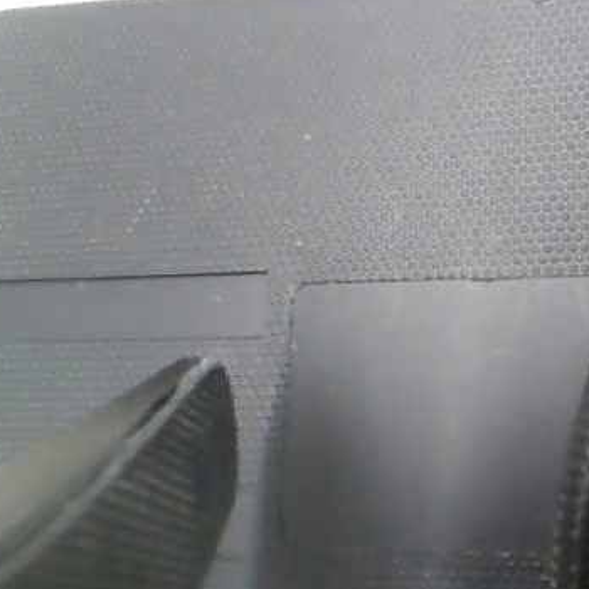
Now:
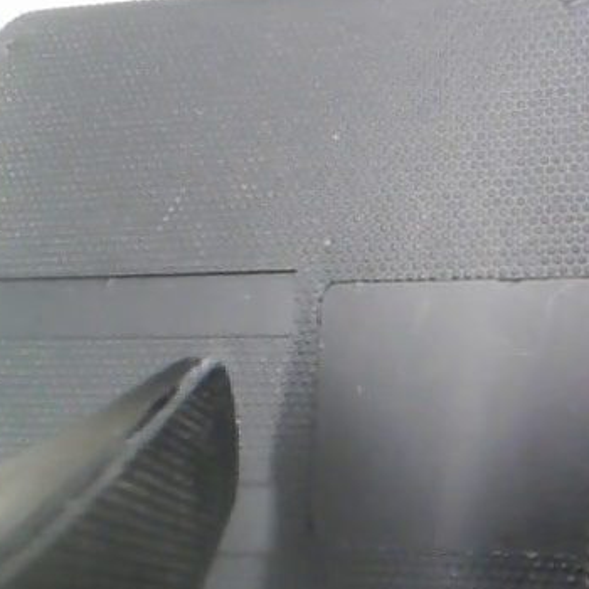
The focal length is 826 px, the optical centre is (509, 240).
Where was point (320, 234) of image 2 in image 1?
[292, 235]
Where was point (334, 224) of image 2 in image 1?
[306, 225]
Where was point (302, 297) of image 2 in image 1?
[273, 298]
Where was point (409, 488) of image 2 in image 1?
[383, 490]
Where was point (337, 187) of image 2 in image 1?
[309, 188]
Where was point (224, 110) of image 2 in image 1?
[195, 110]
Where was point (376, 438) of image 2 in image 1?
[349, 439]
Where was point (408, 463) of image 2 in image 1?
[381, 464]
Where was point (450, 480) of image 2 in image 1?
[423, 481]
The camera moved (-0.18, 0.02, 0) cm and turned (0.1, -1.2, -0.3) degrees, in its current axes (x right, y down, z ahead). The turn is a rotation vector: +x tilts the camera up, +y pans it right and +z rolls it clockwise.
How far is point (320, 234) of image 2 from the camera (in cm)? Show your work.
Same point in image 1: (292, 235)
Lens distortion: small
Corrected for the turn = (292, 235) rotated by (-0.1, 1.2, 0.3) degrees = (310, 235)
Disparity in x = 310 - 320 = -10 px
Pixels from centre = 310 - 509 = -199 px
Depth = (focal length * move right - pixels from centre * move ahead) / disparity = (826 * (-0.18) - (-199) * 0) / (-10) = (-148.68 - 0) / (-10) = -148.68 / (-10) = 14.9 cm
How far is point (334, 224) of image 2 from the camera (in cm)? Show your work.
Same point in image 1: (306, 225)
Lens distortion: small
Corrected for the turn = (306, 225) rotated by (-0.1, 1.2, 0.3) degrees = (324, 225)
Disparity in x = 324 - 334 = -10 px
Pixels from centre = 324 - 509 = -185 px
Depth = (focal length * move right - pixels from centre * move ahead) / disparity = (826 * (-0.18) - (-185) * 0) / (-10) = (-148.68 - 0) / (-10) = -148.68 / (-10) = 14.9 cm
